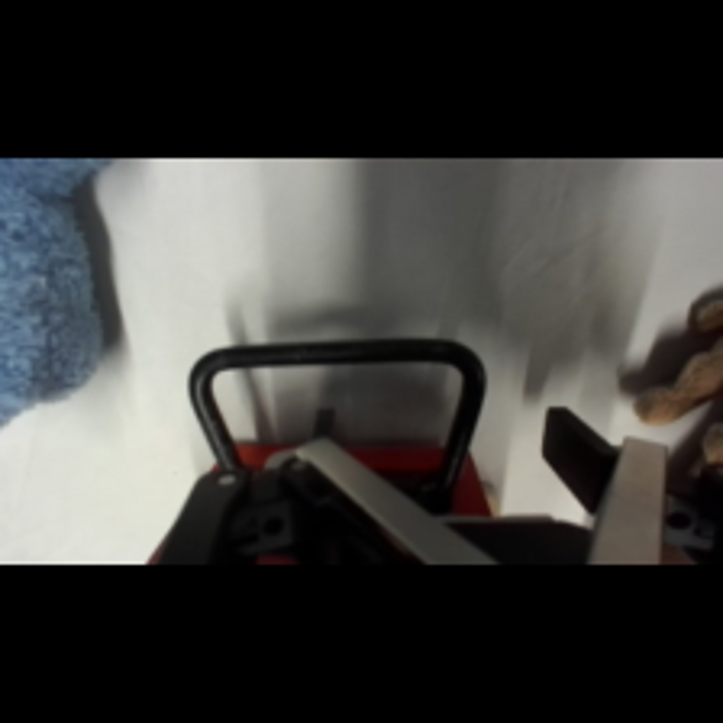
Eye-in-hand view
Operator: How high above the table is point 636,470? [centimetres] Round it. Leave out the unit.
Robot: 8
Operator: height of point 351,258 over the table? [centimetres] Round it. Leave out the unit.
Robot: 0
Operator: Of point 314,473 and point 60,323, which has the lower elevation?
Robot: point 60,323
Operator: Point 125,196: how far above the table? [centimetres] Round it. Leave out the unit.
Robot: 0
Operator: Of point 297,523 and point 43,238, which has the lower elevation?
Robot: point 43,238
